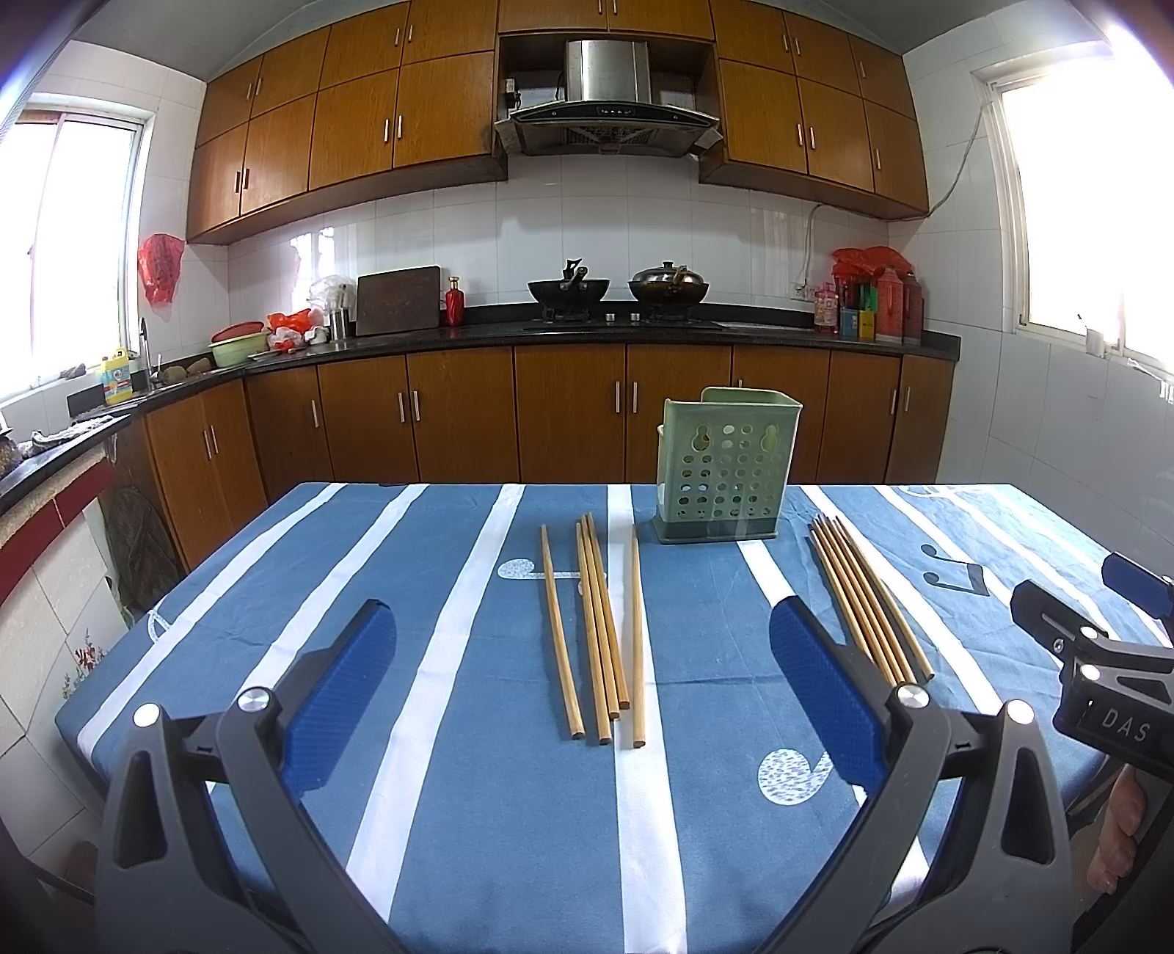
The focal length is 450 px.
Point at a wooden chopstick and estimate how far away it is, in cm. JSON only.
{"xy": [548, 568], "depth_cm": 39.6}
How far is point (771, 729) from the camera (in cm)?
22.7
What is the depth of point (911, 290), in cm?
158.6
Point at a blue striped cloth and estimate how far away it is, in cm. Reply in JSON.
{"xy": [483, 829], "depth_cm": 17.2}
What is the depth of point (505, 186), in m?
1.74
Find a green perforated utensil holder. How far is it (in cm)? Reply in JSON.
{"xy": [723, 461], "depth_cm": 41.2}
